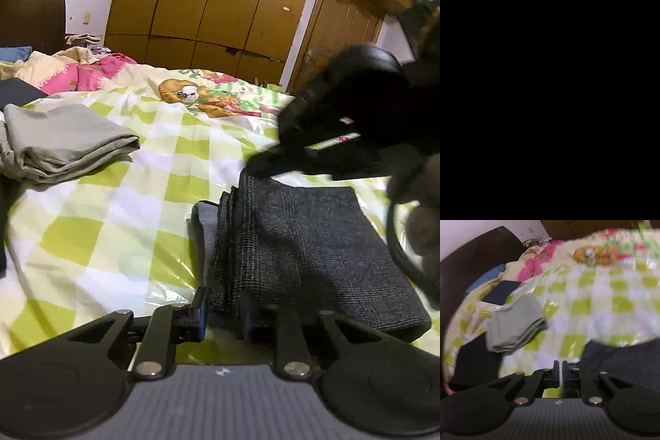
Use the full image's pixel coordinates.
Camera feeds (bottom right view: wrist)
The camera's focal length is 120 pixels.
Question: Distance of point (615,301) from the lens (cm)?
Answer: 27.8 centimetres

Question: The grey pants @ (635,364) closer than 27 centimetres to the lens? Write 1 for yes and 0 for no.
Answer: 1

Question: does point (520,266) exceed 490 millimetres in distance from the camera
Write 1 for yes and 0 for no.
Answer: 1

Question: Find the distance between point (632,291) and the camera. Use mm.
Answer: 288 millimetres

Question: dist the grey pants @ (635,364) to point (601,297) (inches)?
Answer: 8.1 inches

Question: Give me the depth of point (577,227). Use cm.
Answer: 148.8 centimetres

